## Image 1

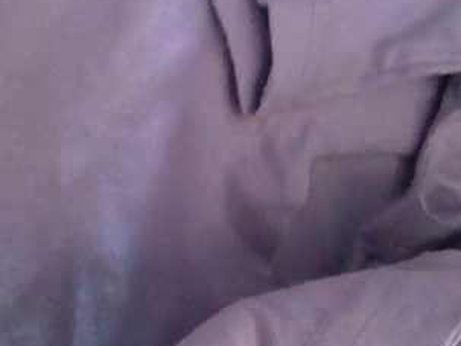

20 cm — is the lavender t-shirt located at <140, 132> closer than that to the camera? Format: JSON {"result": true}
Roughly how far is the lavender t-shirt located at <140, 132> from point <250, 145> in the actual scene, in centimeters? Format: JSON {"result_cm": 3.3}
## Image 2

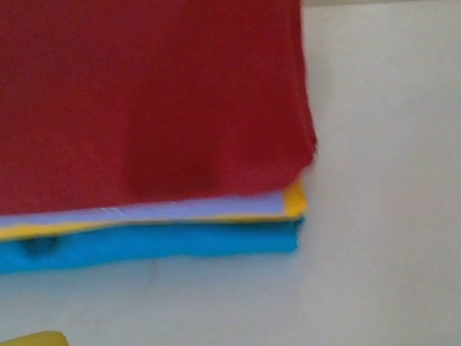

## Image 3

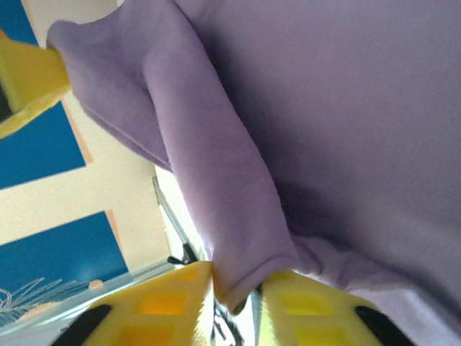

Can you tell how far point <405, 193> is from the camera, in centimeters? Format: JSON {"result_cm": 9.1}
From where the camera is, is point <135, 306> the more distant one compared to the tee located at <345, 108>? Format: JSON {"result": false}
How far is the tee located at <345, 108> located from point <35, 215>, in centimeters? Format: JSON {"result_cm": 64.8}
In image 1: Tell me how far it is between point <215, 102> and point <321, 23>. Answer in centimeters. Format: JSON {"result_cm": 3.6}
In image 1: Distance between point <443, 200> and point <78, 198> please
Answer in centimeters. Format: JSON {"result_cm": 12.4}
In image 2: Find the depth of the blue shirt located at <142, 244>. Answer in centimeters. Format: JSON {"result_cm": 21.3}
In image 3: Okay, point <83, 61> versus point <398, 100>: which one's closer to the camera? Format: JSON {"result": "point <398, 100>"}
